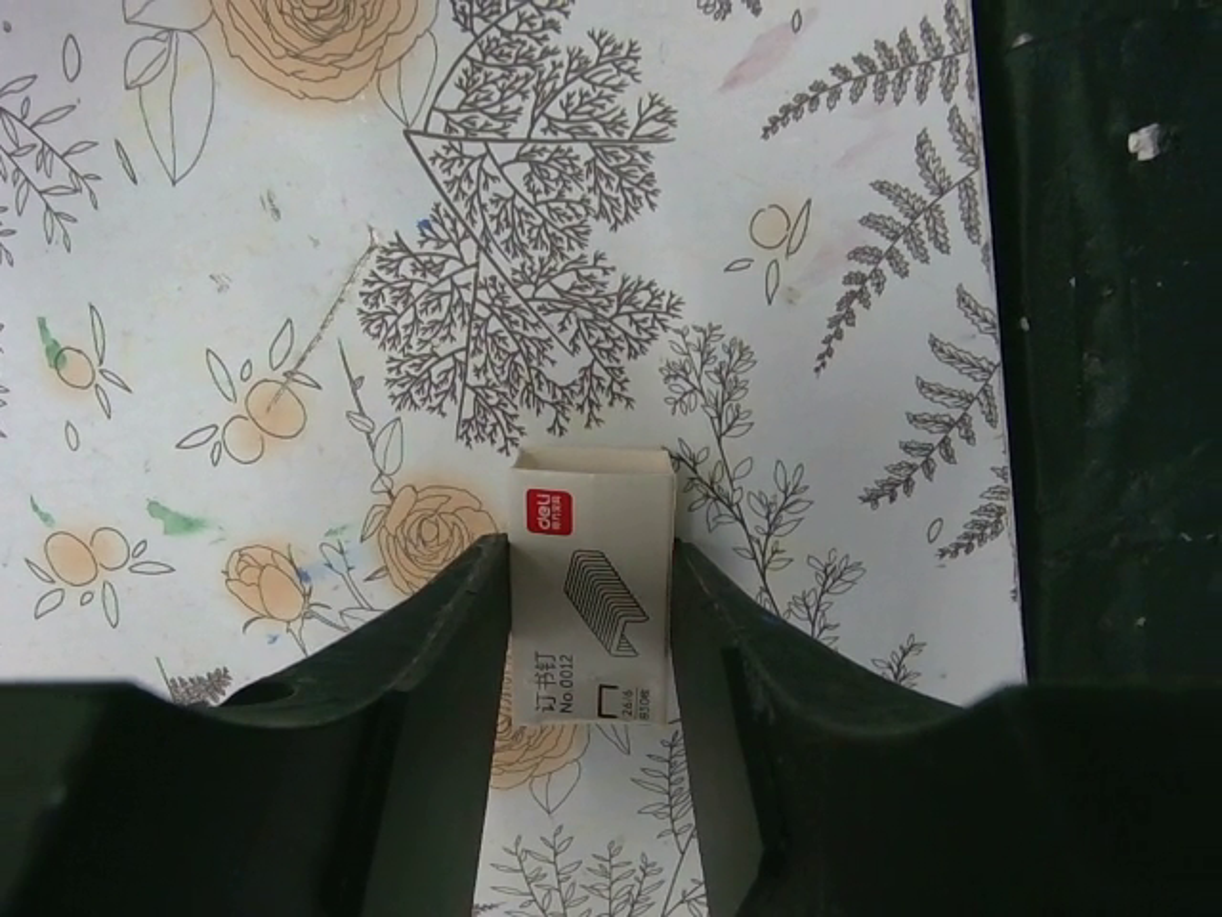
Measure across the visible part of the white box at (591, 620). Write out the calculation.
Real size ~ 5.3 cm
Endpoints: (591, 449), (591, 719)
Apparent size = 719 - 449 = 270 px
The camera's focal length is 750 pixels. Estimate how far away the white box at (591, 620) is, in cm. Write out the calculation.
Distance from the camera = focal length * real size / apparent size = 750 * 5.3 / 270 = 14.7 cm
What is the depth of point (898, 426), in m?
0.14
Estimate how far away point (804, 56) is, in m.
0.13
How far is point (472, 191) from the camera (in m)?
0.14
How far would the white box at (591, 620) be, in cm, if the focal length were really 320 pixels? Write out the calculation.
Distance from the camera = focal length * real size / apparent size = 320 * 5.3 / 270 = 6.3 cm
